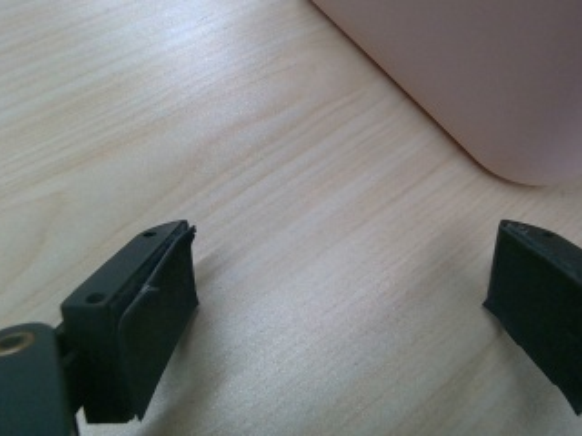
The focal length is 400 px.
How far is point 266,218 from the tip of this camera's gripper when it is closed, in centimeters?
2.2

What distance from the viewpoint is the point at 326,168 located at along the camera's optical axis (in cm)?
12.5

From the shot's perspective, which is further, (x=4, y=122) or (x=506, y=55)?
(x=4, y=122)

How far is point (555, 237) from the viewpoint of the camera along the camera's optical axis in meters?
0.08

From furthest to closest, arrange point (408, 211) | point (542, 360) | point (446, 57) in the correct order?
point (408, 211) > point (446, 57) > point (542, 360)

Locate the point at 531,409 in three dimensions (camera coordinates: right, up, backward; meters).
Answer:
(0.057, -0.046, -0.091)

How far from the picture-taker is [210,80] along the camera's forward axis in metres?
0.14

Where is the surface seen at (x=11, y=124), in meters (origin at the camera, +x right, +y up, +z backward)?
(-0.094, 0.032, -0.136)

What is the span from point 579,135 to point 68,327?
0.378ft

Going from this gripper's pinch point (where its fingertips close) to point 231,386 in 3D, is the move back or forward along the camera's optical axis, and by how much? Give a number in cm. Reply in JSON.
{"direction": "back", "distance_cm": 1.8}

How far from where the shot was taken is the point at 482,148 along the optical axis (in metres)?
0.12

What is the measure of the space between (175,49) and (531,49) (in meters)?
0.12

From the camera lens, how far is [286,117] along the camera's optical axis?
0.445ft

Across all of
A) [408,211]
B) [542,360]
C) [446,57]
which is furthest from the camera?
[408,211]

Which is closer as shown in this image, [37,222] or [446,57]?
[446,57]

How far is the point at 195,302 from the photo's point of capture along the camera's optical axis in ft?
0.34

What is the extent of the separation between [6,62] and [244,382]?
0.486 feet

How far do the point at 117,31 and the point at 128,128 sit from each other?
0.175 feet

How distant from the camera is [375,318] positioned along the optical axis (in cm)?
10.2

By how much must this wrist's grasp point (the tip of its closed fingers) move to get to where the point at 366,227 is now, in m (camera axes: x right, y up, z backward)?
(0.009, 0.005, -0.001)

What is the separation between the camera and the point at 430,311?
0.336 feet

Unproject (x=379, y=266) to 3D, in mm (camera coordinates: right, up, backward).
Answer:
(25, -13, -109)

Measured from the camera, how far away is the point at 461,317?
102mm

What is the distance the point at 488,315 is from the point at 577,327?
0.04 metres

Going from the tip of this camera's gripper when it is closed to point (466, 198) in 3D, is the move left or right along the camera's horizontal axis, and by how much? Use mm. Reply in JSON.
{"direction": "right", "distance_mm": 40}

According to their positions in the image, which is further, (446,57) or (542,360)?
(446,57)
